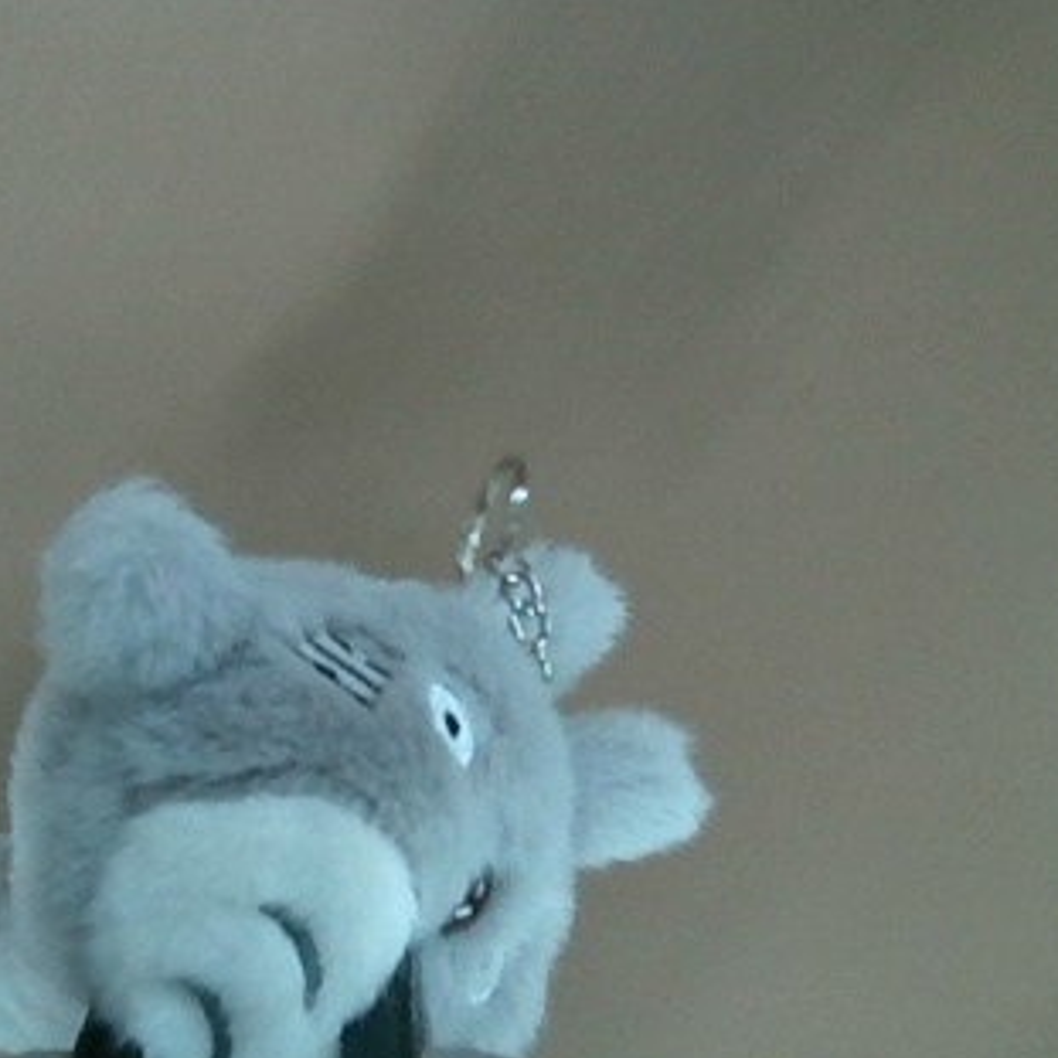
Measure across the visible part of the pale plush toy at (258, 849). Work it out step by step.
Actual size ≈ 7.4 cm
Edge pixels: (43, 683), (522, 1053)
Size in the image = √((522 − 43)² + (1053 − 683)²) = 605 px
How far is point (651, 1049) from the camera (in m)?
0.394
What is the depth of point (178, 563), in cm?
14.5
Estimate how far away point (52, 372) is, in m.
0.301
